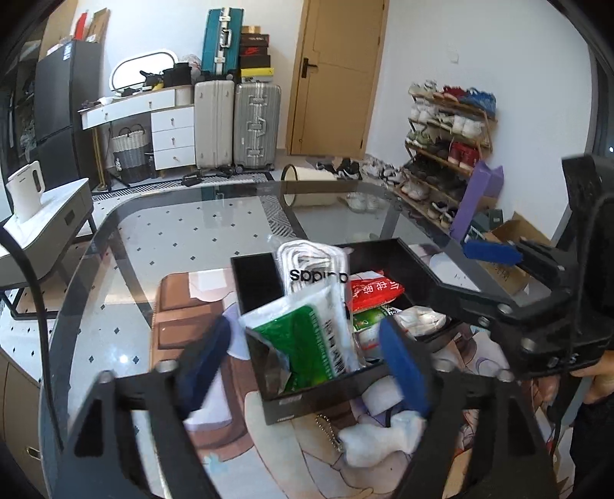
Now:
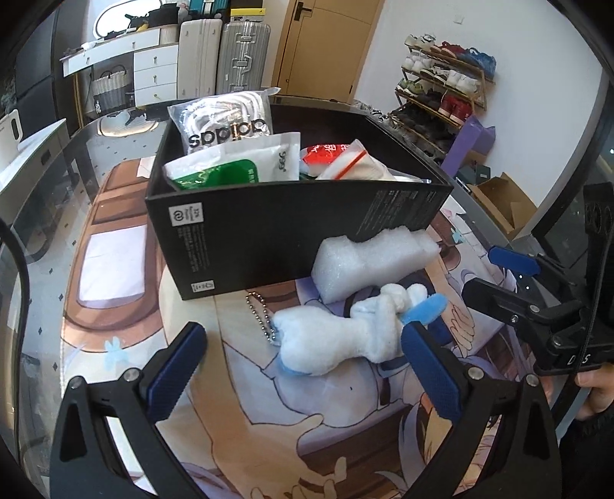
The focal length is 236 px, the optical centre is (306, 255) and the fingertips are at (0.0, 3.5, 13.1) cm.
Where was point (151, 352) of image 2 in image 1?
[248, 465]
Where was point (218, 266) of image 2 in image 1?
[298, 406]
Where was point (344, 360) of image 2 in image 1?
[387, 455]
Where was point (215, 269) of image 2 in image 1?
[296, 408]
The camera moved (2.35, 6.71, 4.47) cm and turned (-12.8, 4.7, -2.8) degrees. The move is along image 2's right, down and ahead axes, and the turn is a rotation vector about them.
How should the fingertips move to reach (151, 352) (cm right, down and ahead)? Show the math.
Same point in image 1: (248, 465)
Lens distortion: too large to triangulate
Estimated depth: about 9.9 cm
Right of the camera: about -8.3 cm
Down from the camera: about 5.2 cm
From the fingertips = (right, down, depth) - fingertips = (-8.3, 5.2, 9.9) - (0.0, 3.5, 13.1) = (-8.3, 1.7, -3.2) cm
If I closed now, would that point be between the fingertips? no
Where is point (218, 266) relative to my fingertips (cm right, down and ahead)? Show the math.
Same point in image 1: (298, 406)
Lens distortion: too large to triangulate
Estimated depth: about 11.1 cm
Right of the camera: about -4.3 cm
Down from the camera: about 0.6 cm
From the fingertips = (right, down, depth) - fingertips = (-4.3, 0.6, 11.1) - (0.0, 3.5, 13.1) = (-4.3, -2.9, -2.0) cm
If I closed now, would that point be between the fingertips? no
